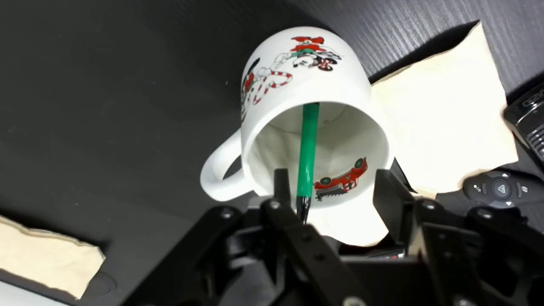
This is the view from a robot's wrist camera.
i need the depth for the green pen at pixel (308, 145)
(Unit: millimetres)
213mm
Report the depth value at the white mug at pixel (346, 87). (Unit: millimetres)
170mm
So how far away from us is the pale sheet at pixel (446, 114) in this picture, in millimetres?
286mm
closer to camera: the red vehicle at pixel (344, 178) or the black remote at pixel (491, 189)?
the red vehicle
